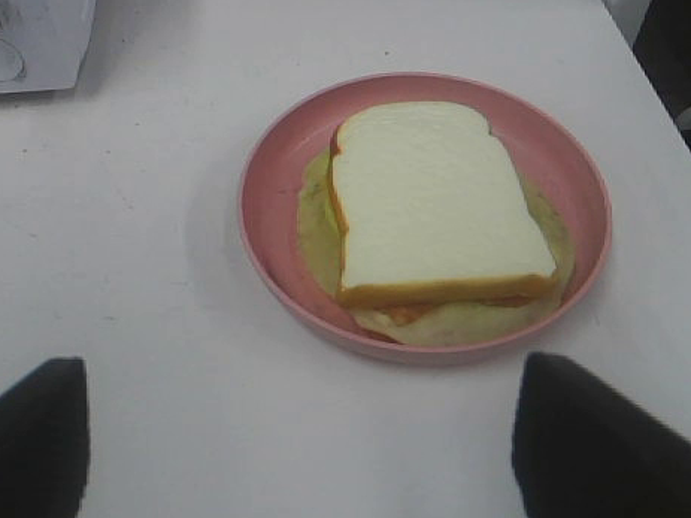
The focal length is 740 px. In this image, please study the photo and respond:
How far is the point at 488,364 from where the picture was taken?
15.58 inches

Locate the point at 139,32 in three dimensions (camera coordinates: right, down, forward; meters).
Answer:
(-0.160, -0.176, 0.563)

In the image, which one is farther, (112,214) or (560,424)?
(112,214)

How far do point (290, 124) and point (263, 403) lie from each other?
17.9 cm

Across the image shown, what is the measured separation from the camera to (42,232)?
44.6cm

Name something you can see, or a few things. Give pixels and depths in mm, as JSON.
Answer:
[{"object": "plate", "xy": [273, 193], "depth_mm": 453}, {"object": "sandwich", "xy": [438, 208], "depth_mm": 394}]

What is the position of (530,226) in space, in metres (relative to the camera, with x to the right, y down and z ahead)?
(0.094, -0.017, 0.388)

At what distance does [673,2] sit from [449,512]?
1.57m

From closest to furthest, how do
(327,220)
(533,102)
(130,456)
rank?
(130,456)
(327,220)
(533,102)

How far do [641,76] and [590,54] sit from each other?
0.04 metres

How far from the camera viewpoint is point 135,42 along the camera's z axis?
1.822ft

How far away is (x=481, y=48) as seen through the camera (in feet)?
1.81

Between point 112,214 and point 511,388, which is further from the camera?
point 112,214

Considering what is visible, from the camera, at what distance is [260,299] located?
419 mm

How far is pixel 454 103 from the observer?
44.5 centimetres

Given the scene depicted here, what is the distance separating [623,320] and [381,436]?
148mm

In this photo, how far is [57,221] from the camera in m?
0.45

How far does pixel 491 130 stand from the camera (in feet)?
1.43
